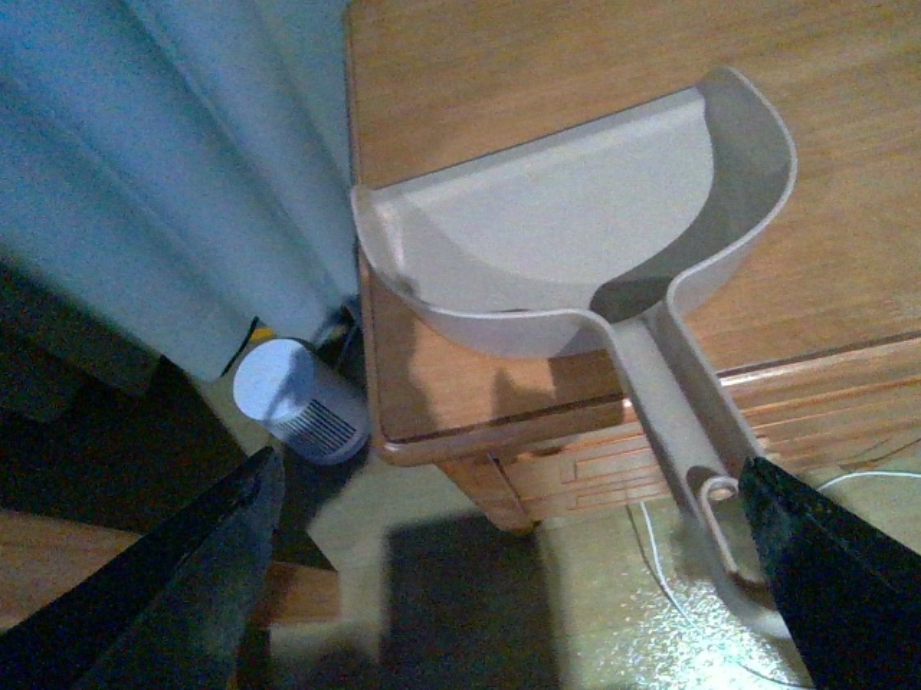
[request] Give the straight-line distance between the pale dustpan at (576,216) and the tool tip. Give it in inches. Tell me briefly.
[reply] The pale dustpan at (576,216) is located 10.4 in from the end effector's fingertips.
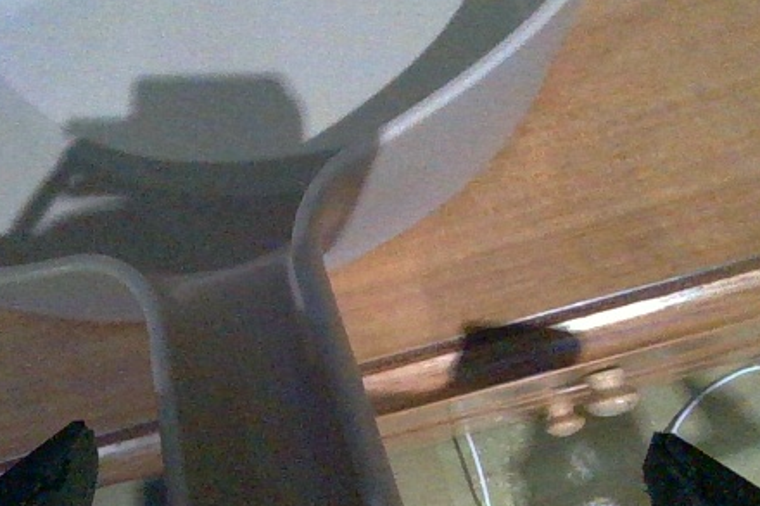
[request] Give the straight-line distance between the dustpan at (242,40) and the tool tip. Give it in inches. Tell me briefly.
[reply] The dustpan at (242,40) is located 5.8 in from the end effector's fingertips.
